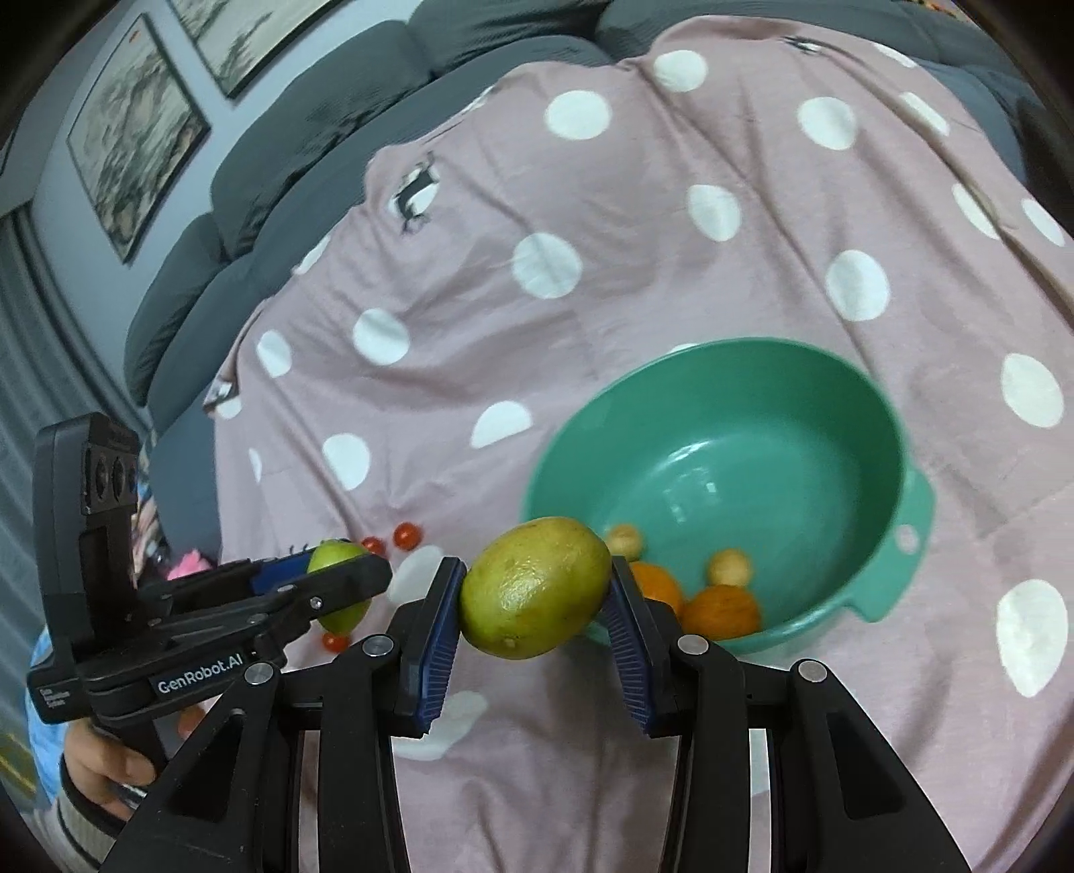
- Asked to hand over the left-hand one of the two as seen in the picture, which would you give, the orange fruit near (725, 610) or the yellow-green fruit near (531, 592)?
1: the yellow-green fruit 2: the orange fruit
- 1: the yellow-green fruit
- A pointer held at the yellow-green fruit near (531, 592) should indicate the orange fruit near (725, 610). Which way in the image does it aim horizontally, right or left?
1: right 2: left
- 1: right
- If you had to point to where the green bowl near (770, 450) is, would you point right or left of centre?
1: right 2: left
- 1: right
